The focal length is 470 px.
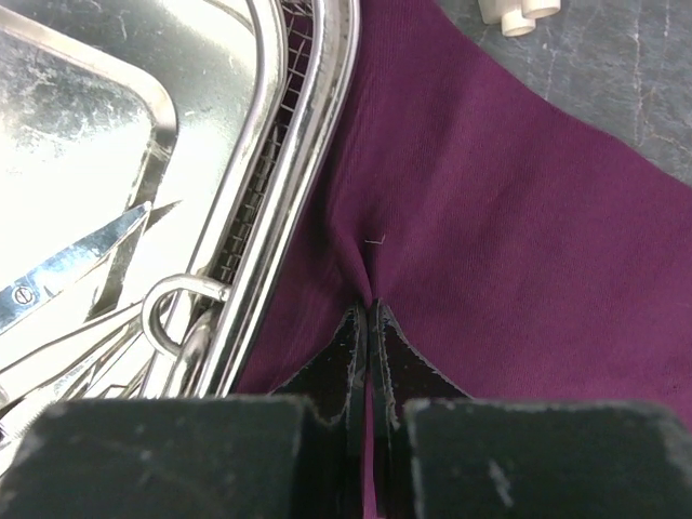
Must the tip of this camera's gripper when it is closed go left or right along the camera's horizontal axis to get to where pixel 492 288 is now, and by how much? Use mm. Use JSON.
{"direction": "right", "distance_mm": 39}

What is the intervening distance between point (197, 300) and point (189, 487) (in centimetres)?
10.8

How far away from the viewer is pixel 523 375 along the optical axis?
153 millimetres

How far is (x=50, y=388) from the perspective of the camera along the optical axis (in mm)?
148

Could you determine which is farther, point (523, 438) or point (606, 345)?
point (606, 345)

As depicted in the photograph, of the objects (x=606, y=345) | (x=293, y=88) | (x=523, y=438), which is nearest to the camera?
(x=523, y=438)

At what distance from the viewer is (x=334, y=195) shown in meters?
0.14

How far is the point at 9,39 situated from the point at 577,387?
203mm

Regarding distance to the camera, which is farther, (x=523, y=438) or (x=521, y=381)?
(x=521, y=381)

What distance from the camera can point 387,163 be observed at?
14.3 centimetres

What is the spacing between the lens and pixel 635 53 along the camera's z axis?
139mm

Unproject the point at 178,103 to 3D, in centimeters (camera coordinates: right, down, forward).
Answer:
(-4.8, -4.5, 13.8)

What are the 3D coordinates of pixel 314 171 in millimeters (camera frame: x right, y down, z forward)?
(-8, -24, 128)

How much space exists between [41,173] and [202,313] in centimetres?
6.3

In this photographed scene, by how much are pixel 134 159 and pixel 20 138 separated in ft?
0.11

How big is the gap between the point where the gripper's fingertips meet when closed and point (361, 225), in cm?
2.8

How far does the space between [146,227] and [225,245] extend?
0.086ft

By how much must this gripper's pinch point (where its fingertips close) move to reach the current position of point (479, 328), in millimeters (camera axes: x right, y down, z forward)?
(36, 5, 1)

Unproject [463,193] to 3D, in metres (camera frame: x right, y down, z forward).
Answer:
(0.037, -0.021, 0.143)

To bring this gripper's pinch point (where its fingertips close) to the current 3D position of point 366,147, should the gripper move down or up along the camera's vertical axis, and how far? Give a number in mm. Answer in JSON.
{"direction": "up", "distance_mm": 51}

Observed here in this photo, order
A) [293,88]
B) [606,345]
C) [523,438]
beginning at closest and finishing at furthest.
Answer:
[523,438]
[293,88]
[606,345]

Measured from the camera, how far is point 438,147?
14.1 centimetres

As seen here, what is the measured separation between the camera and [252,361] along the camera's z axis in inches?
5.95

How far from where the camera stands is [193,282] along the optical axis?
0.427ft

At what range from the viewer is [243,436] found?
3.3 cm

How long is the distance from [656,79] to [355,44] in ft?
0.31
